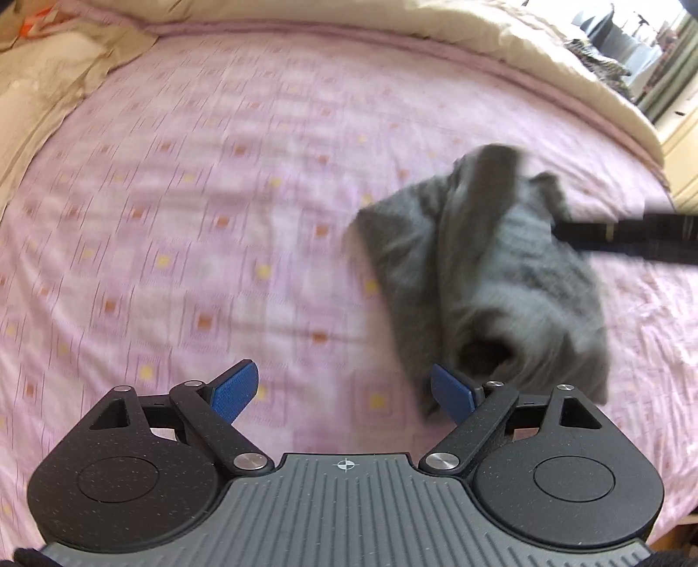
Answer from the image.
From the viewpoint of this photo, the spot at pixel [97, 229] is 0.221 metres away.
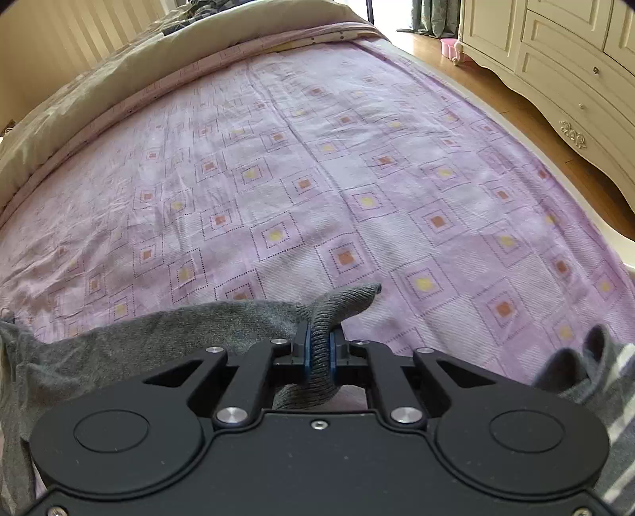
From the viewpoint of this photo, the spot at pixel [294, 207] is 0.246 metres away.
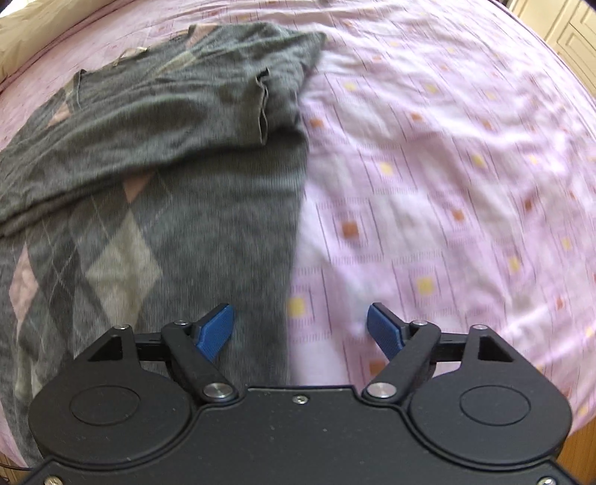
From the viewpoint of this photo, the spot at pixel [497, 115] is 0.209 metres away.
